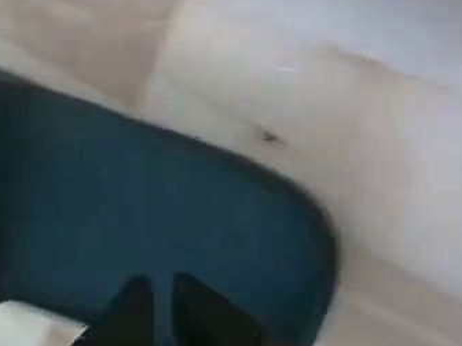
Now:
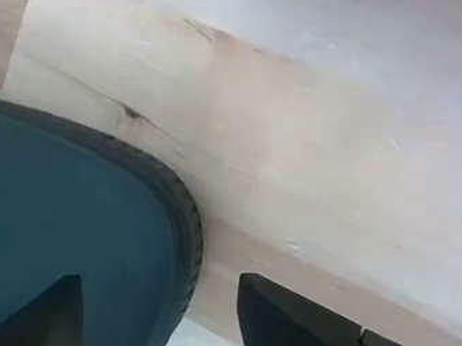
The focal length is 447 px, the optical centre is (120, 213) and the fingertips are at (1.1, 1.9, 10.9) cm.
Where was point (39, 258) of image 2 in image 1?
[171, 270]
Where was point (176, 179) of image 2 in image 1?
[318, 202]
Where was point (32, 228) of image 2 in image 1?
[167, 241]
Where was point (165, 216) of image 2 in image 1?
[308, 237]
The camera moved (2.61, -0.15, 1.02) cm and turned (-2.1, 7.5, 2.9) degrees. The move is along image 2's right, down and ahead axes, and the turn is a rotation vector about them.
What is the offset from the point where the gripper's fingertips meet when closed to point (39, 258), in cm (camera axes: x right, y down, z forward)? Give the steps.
Same point in image 1: (171, 270)
Lens distortion: small
With the camera's turn undone = (171, 270) rotated by (2.1, -7.5, -2.9) degrees = (115, 252)
Shift in x = 115 − 39 = 76 px
Pixels from centre = 115 − 120 = -5 px
Depth = (focal length × move right − pixels from centre × move ahead) ÷ shift = (447 × 2.61 − (-5) × 1.02) ÷ 76 = (1166.67 − (-5.1)) ÷ 76 = 1171.77 ÷ 76 = 15.4 cm
Right of the camera = (x − centre x) × depth ÷ focal length = (39 − 120) × 15.4 ÷ 447 = -2.8 cm
Down from the camera = (y − centre y) × depth ÷ focal length = (258 − 213) × 15.4 ÷ 447 = 1.6 cm
Offset = (right, down, depth) − fingertips = (-2.8, 1.6, 15.4) − (1.1, 1.9, 10.9) = (-3.9, -0.3, 4.5) cm
Between the fingers? no
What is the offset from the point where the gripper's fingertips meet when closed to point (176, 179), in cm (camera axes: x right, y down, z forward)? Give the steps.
Same point in image 1: (318, 202)
Lens distortion: small
With the camera's turn undone = (318, 202) rotated by (2.1, -7.5, -2.9) degrees = (251, 178)
Shift in x = 251 − 176 = 75 px
Pixels from centre = 251 − 120 = 131 px
Depth = (focal length × move right − pixels from centre × move ahead) ÷ shift = (447 × 2.61 − 131 × 1.02) ÷ 75 = (1166.67 − 133.62) ÷ 75 = 1033.05 ÷ 75 = 13.8 cm
Right of the camera = (x − centre x) × depth ÷ focal length = (176 − 120) × 13.8 ÷ 447 = 1.7 cm
Down from the camera = (y − centre y) × depth ÷ focal length = (179 − 213) × 13.8 ÷ 447 = -1.0 cm
Offset = (right, down, depth) − fingertips = (1.7, -1.0, 13.8) − (1.1, 1.9, 10.9) = (0.6, -2.9, 2.9) cm
Between the fingers? no
